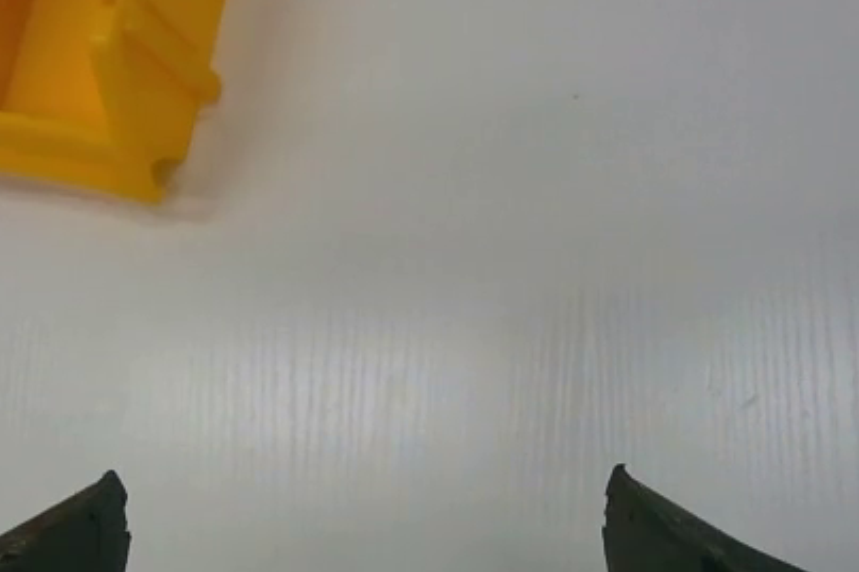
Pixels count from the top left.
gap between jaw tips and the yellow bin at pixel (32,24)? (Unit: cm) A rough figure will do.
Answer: 34
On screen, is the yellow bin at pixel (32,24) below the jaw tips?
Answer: no
